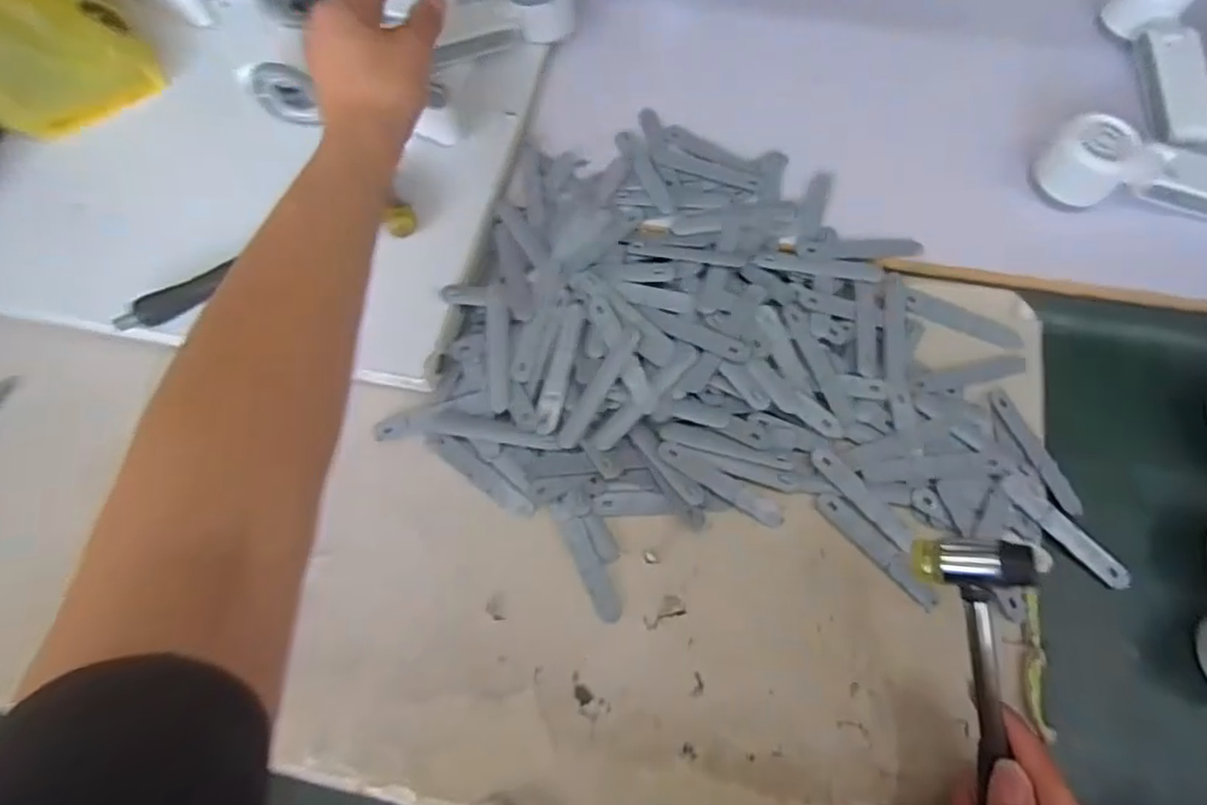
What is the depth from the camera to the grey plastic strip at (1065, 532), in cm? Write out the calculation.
Edges: (1005, 475), (1126, 589)
Real size parallel to the image plane: about 11.1 cm
Apparent size = sqrt((1126 - 1005)^2 + (589 - 475)^2) = 166 px
Focal length: about 660 px
Distance = focal length * real size / apparent size = 660 * 11.1 / 166 = 44.1 cm
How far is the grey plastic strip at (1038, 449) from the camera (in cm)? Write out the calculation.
Edges: (993, 391), (1078, 518)
Real size parallel to the image plane: about 10.7 cm
Apparent size = sqrt((1078 - 993)^2 + (518 - 391)^2) = 153 px
Distance = focal length * real size / apparent size = 660 * 10.7 / 153 = 46.2 cm
